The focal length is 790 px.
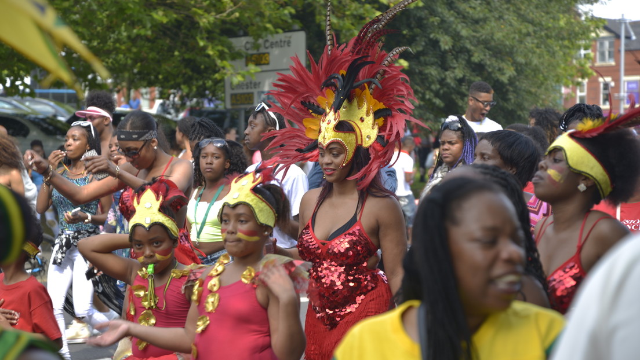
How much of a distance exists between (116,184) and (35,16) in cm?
499

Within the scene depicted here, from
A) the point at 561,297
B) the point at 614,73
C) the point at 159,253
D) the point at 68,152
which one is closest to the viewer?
the point at 561,297

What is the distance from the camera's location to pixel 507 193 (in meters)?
2.88

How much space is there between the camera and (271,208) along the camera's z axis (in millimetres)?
3889

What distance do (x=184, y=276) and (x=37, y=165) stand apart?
6.70ft

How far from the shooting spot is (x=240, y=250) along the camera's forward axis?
3.71 metres

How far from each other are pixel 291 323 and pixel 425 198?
1.29 meters

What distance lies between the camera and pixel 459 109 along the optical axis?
18000mm

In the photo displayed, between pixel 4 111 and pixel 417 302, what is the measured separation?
14807 millimetres

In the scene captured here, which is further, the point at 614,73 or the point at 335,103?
the point at 614,73

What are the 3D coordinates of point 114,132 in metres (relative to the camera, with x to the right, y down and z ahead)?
(-2.04, -0.47, 7.82)

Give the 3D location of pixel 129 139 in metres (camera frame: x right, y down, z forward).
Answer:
(-1.45, -0.31, 5.99)

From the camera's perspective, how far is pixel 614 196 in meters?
3.59

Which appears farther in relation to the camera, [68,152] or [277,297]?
[68,152]

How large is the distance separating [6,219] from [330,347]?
7.62 ft

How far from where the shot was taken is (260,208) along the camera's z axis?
3834mm

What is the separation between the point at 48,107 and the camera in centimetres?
1767

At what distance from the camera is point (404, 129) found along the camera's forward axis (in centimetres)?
452

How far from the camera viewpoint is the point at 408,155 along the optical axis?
1241cm

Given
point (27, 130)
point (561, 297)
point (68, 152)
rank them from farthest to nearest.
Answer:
1. point (27, 130)
2. point (68, 152)
3. point (561, 297)

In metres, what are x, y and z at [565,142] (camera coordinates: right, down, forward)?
(1.08, -0.17, 3.49)

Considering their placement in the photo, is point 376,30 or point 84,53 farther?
point 376,30

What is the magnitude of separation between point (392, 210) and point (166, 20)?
8.57 metres
